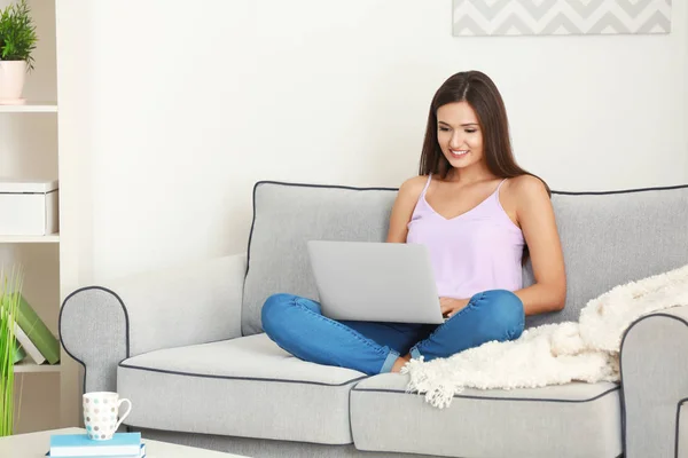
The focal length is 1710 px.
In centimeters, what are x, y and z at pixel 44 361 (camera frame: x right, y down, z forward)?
(-91, 40, 517)

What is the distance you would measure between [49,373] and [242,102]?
116 cm

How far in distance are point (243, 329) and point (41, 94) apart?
1.35m

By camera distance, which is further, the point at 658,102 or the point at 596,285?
the point at 658,102

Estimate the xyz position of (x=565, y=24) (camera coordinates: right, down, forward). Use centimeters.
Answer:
(67, -62, 519)

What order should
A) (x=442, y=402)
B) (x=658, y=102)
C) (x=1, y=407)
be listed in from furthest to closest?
(x=658, y=102) > (x=1, y=407) > (x=442, y=402)

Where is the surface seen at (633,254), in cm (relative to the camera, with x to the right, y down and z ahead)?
(73, 7, 433)

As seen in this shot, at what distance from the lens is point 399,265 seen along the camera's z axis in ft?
12.6

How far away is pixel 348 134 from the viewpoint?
5525 millimetres

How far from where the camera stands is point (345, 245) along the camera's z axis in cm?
390

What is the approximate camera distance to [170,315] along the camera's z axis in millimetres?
4384

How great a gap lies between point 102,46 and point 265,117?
60 cm

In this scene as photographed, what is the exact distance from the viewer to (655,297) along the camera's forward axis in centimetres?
385

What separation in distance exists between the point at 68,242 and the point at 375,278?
1576 mm

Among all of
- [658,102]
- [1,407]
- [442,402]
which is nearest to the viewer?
[442,402]

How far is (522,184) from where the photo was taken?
4453 mm

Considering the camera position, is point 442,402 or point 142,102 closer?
point 442,402

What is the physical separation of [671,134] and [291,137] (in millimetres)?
1242

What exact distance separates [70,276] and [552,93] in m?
1.58

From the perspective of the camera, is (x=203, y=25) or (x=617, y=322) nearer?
(x=617, y=322)

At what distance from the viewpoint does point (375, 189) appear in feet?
15.9

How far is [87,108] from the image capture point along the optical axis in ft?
18.6

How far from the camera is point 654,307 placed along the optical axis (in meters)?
3.71
